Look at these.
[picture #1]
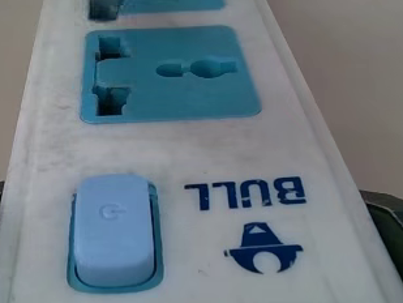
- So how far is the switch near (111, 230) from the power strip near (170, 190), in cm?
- Roughly 1.3 centimetres
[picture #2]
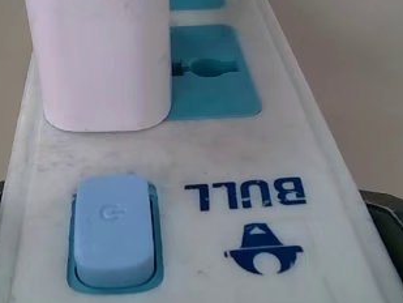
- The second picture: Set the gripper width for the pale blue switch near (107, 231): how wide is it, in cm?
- Roughly 1.2 centimetres
